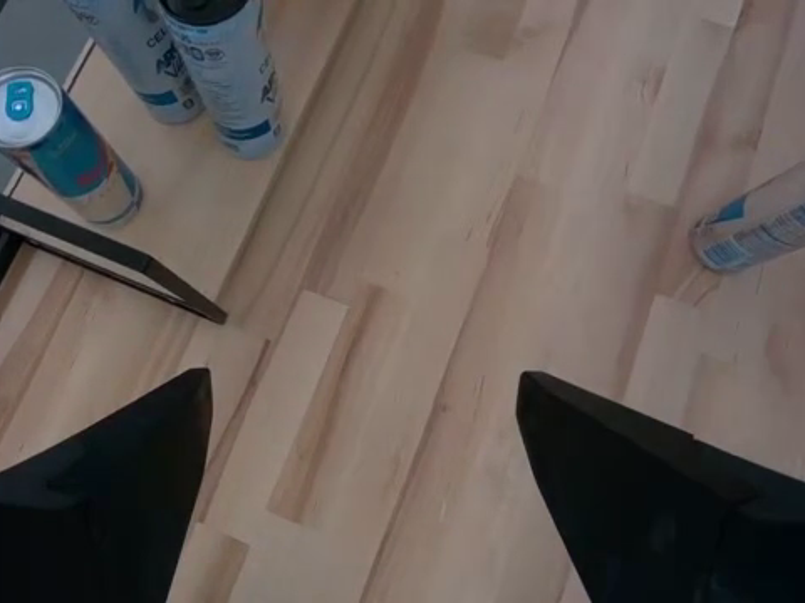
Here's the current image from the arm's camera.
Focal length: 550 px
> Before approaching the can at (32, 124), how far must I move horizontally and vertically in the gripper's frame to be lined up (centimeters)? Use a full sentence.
In the gripper's own frame, pointing the fingers straight at the can at (32, 124) calls for a shift of 18.0cm to the left and 4.8cm up.
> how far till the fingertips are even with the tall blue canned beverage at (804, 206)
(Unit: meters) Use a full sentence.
Measured along the approach axis, the fingertips are short of the tall blue canned beverage at (804, 206) by 0.240m.
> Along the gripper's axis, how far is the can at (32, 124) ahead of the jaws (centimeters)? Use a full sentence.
The approach-axis offset between the TCP and the can at (32, 124) is 22.7cm.
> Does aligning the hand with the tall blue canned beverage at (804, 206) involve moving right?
yes
